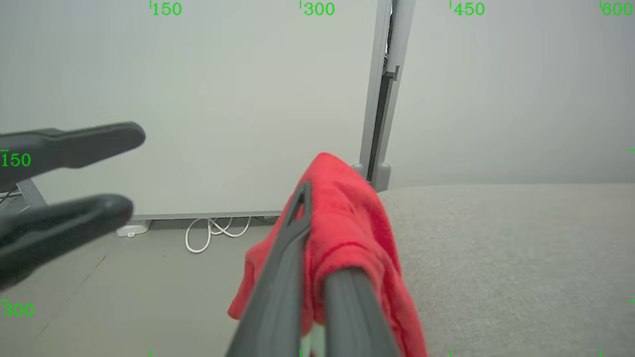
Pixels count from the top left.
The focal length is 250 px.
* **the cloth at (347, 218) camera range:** 0.08 metres
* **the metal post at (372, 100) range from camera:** 0.61 metres
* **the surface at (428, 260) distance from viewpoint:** 0.27 metres
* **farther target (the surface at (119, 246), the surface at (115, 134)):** The surface at (119, 246)
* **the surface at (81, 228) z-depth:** 0.10 metres
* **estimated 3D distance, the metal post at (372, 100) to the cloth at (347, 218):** 0.59 metres
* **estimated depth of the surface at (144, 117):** 0.60 metres
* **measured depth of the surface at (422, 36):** 0.54 metres
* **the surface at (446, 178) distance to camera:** 0.76 metres
